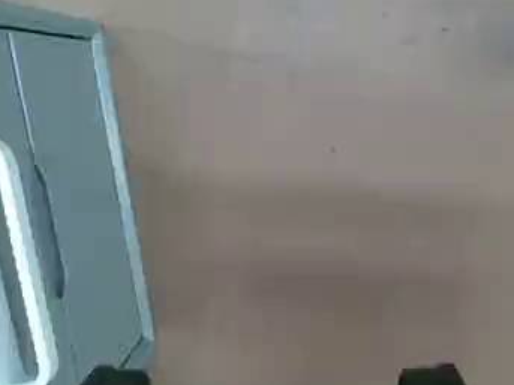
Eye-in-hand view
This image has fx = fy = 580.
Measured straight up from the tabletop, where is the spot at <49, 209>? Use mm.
154
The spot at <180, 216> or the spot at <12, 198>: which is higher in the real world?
spot at <12, 198>
